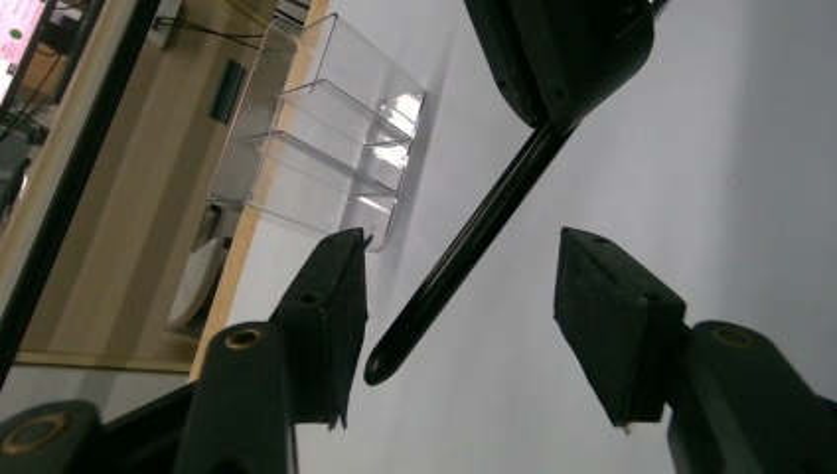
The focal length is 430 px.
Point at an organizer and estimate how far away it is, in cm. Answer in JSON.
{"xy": [314, 158], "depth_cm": 25.1}
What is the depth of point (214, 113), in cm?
139.5
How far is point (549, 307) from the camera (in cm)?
20.4
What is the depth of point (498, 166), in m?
0.250
